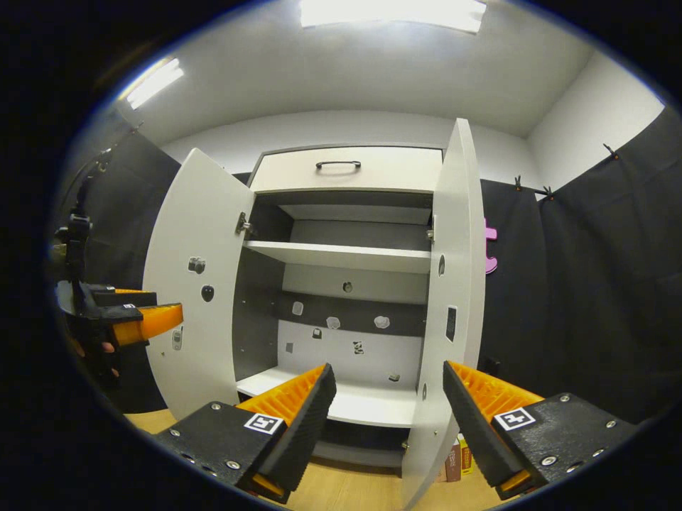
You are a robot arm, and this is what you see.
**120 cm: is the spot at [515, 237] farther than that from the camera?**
No.

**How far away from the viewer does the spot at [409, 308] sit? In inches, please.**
Roughly 26.7 in.

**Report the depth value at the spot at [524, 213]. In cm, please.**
Roughly 85.7 cm.

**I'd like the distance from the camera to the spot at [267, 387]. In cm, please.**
Roughly 55.6 cm.

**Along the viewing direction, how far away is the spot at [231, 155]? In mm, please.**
Roughly 1951 mm.

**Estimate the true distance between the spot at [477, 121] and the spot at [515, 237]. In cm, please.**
Roughly 169.7 cm.

